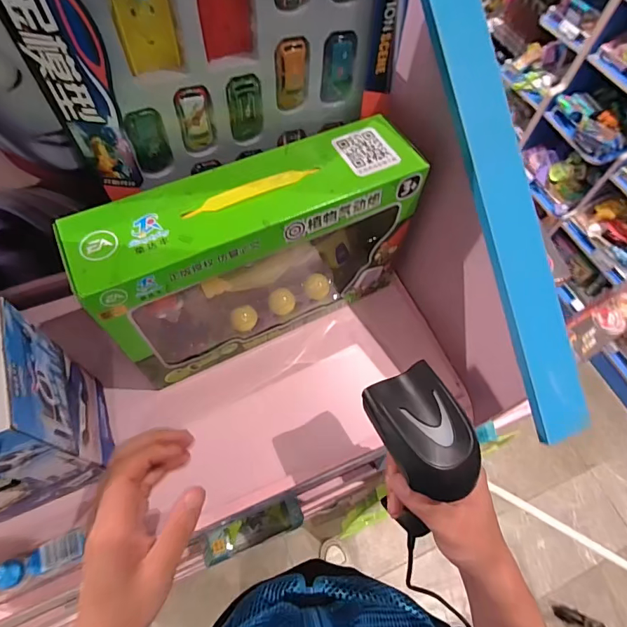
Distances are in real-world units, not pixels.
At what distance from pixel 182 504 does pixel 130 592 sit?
61mm

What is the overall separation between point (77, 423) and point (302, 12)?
1.321ft

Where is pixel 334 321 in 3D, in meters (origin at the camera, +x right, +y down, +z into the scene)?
(0.027, 0.011, 0.539)

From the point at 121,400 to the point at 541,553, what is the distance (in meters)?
1.619

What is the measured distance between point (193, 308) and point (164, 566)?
236mm

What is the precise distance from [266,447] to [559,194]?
1.823 metres

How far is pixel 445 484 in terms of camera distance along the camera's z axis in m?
0.304

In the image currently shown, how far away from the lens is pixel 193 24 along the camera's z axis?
30.7 cm

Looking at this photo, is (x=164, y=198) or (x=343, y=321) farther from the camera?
(x=343, y=321)

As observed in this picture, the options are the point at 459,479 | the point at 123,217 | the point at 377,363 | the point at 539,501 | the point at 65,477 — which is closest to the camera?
the point at 459,479

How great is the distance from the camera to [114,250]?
1.077 feet

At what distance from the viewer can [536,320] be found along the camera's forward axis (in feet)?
1.234

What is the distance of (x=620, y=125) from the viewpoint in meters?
1.631

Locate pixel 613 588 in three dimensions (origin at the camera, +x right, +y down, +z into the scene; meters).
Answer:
(1.023, 0.939, 1.408)

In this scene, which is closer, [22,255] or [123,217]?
[123,217]

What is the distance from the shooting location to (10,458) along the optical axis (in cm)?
30.2

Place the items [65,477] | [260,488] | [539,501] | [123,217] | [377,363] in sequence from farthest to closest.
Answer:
[539,501], [377,363], [260,488], [65,477], [123,217]

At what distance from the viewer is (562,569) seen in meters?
1.444

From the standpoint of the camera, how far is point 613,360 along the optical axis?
1.735 m

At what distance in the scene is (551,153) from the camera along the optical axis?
177.6 centimetres

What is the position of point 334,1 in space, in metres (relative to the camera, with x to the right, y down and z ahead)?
(0.017, -0.252, 0.333)

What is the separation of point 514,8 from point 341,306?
228.6 centimetres

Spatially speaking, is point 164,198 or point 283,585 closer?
point 164,198
